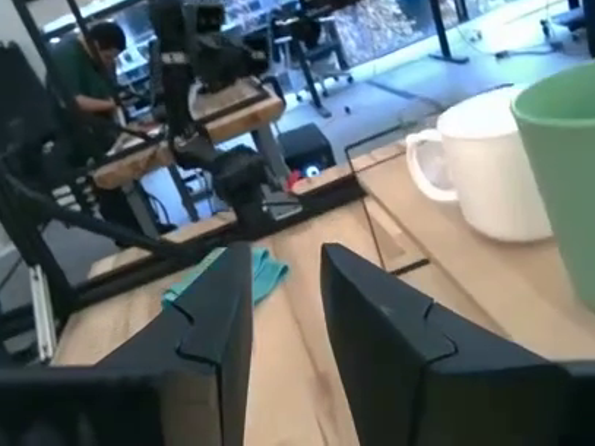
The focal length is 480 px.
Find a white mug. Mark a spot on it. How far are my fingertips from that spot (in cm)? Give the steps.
Where the fingertips would meet: pixel (299, 263), depth: about 10.9 cm
White mug: pixel (496, 195), depth: about 31.6 cm
Ahead = object depth - fingertip depth = 31.6 - 10.9 = 20.7 cm
Right of the fingertips: about 15.2 cm
Down from the fingertips: about -1.0 cm
Total distance = sqrt(ahead^2 + right^2 + down^2) = sqrt(20.7^2 + 15.2^2 + (-1.0)^2) = 25.7 cm
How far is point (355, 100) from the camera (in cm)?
429.8
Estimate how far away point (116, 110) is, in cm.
248.7
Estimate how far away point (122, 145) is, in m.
2.103
